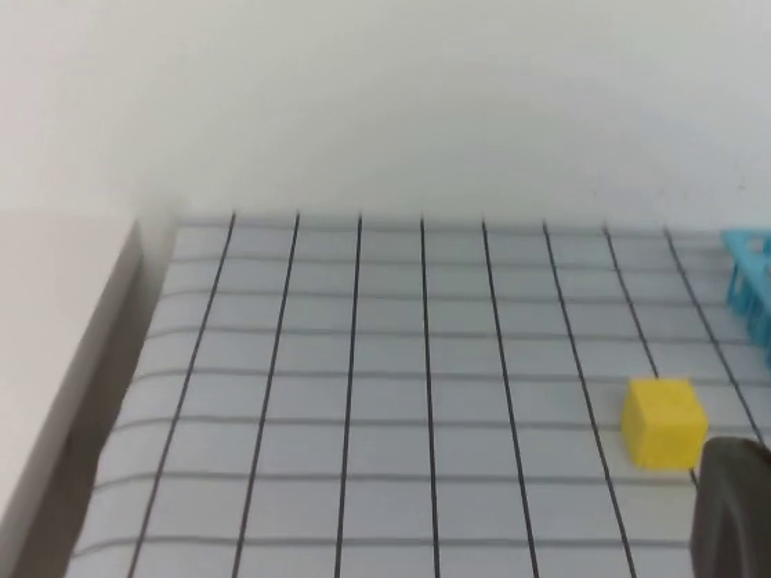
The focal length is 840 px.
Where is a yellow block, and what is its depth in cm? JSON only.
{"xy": [665, 423], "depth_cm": 49.2}
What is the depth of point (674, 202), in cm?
73.2
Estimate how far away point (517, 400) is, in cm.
55.8
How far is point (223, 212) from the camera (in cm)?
72.8
